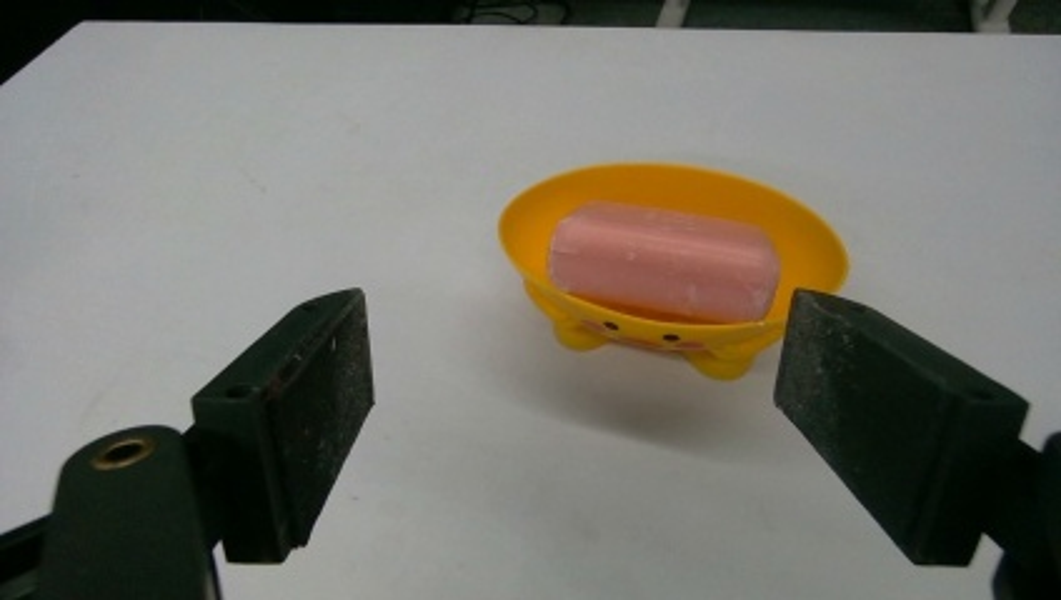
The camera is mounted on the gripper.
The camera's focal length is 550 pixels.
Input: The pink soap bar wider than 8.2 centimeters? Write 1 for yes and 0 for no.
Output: 0
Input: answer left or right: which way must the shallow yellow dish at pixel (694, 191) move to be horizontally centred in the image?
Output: left
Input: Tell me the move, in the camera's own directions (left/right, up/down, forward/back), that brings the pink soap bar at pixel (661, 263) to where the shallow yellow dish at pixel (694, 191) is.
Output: right 2.4 centimeters / up 3.3 centimeters / forward 4.3 centimeters
